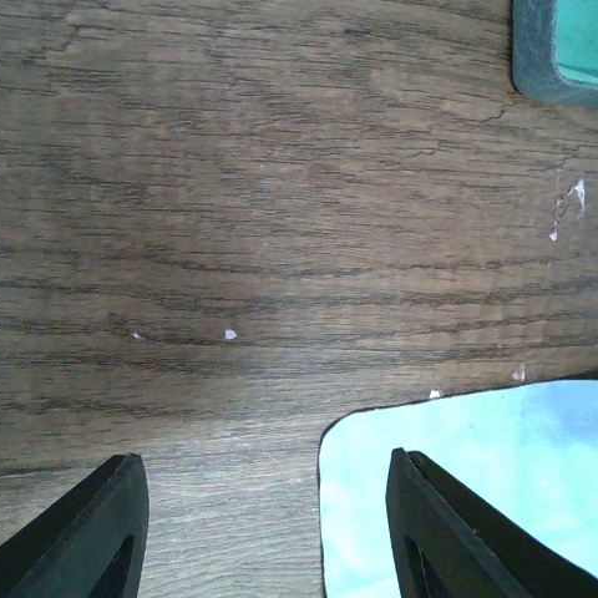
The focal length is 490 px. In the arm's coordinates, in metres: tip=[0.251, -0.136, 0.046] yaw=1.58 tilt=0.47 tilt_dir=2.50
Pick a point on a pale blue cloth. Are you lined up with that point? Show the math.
Pale blue cloth: pixel (555, 454)
Where the gripper would land: (225, 422)
Gap right in the picture ≈ 0.117 m
Gap up in the picture ≈ -0.024 m
Picture right, in the arm's axes = (cos(yaw), sin(yaw)) = (cos(1.58), sin(1.58)) = (-0.009, 1.000)
Picture up, in the arm's axes = (-sin(yaw), cos(yaw)) = (-1.000, -0.009)
Move = gap right × picture right + gap up × picture up = 0.117 × (-0.009, 1.000) + (-0.024) × (-1.000, -0.009) = (0.023, 0.117) m
Target = tip + move = (0.251, -0.136) + (0.023, 0.117) = (0.274, -0.019) m
Distance to move = √(0.023² + 0.117²) = 0.119 m
Lined up (within 0.02 m)? 0.119 ≥ 0.02, so no
